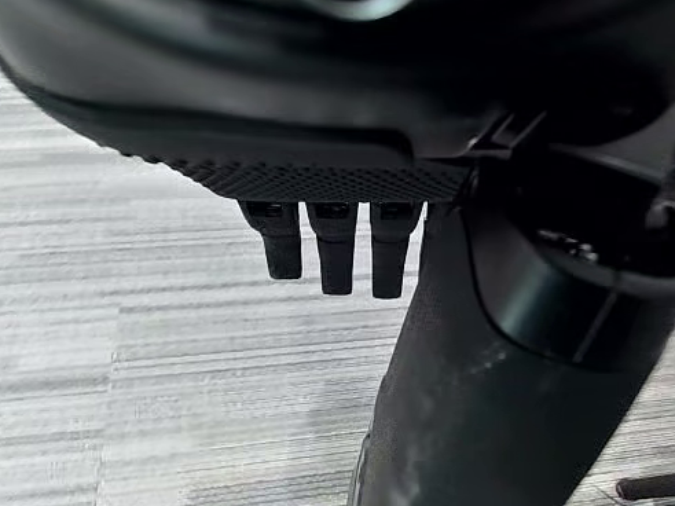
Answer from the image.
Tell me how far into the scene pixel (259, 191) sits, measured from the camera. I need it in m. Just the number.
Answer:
0.090
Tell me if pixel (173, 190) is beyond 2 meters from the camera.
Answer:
Nope.
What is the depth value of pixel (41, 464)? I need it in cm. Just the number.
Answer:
53.8
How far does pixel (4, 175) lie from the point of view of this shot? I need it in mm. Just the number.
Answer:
740
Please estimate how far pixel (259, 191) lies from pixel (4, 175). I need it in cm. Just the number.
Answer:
84.2
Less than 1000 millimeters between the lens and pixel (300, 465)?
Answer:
Yep.
